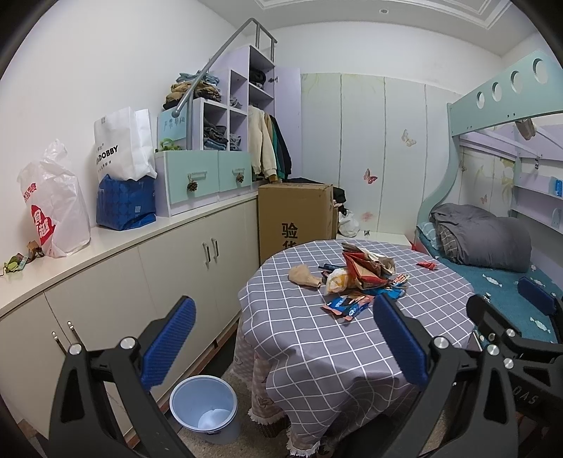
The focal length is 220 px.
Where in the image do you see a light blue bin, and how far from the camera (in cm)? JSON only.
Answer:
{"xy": [204, 404], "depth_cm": 66.6}

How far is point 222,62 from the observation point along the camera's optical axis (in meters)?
1.24

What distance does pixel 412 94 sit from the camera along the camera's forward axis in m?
1.35

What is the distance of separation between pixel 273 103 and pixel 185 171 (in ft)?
4.18

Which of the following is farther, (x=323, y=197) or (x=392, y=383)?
(x=323, y=197)

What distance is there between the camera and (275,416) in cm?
42.0

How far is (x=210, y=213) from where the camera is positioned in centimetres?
97.4

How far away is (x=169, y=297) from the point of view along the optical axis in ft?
2.49

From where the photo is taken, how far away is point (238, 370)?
611 millimetres

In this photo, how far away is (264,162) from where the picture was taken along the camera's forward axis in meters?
1.46

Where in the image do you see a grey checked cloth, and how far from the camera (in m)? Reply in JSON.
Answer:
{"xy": [317, 338], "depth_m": 0.320}

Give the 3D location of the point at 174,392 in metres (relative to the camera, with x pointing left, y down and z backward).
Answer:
(0.387, 0.560, -0.552)

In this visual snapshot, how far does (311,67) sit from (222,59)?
33.11 inches

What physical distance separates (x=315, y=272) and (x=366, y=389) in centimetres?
32.5

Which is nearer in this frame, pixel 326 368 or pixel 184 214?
pixel 326 368

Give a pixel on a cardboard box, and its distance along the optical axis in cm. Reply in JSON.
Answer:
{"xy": [296, 214], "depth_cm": 132.4}

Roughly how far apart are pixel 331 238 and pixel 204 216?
99.1 cm

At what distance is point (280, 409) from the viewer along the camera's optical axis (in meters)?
0.41

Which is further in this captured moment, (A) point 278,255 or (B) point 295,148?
(B) point 295,148

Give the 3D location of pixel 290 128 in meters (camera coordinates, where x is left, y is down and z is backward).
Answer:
(-0.067, -0.944, -1.754)
